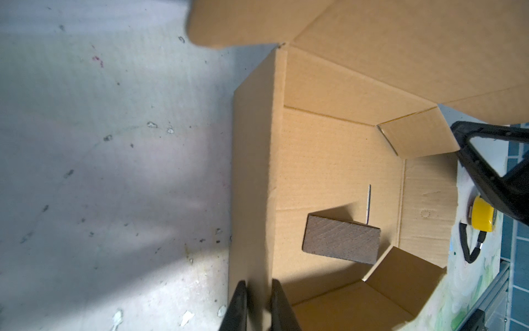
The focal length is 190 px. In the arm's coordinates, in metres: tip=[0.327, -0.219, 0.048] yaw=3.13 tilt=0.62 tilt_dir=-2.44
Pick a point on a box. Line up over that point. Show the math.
Box: at (340, 125)
Spot straight below the gripper: (255, 288)
Error right in the image ≈ 0.100 m
Error up in the image ≈ 0.089 m
Image right, in the arm's axes = (cos(yaw), sin(yaw)) = (cos(3.13), sin(3.13)) = (-1.000, 0.012)
Image up, in the arm's axes = (-sin(yaw), cos(yaw)) = (-0.012, -1.000)
Move = error right × image right + error up × image up = 0.100 × (-1.000, 0.012) + 0.089 × (-0.012, -1.000) = (-0.101, -0.088) m
Goal = tip + move = (0.327, -0.219) + (-0.101, -0.088) = (0.226, -0.307) m
Length of the move = √((-0.101)² + (-0.088)²) = 0.134 m
Lined up to begin with (within 0.02 m)? 0.134 ≥ 0.02, so no
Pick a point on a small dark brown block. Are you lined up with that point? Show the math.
Small dark brown block: at (340, 239)
Spot straight below the gripper: (255, 288)
Error right in the image ≈ 0.093 m
Error up in the image ≈ -0.001 m
Image right, in the arm's axes = (cos(yaw), sin(yaw)) = (cos(3.13), sin(3.13)) = (-1.000, 0.012)
Image up, in the arm's axes = (-sin(yaw), cos(yaw)) = (-0.012, -1.000)
Move = error right × image right + error up × image up = 0.093 × (-1.000, 0.012) + (-0.001) × (-0.012, -1.000) = (-0.093, 0.002) m
Goal = tip + move = (0.327, -0.219) + (-0.093, 0.002) = (0.234, -0.217) m
Length of the move = √((-0.093)² + 0.002²) = 0.093 m
Lined up (within 0.02 m)? 0.093 ≥ 0.02, so no
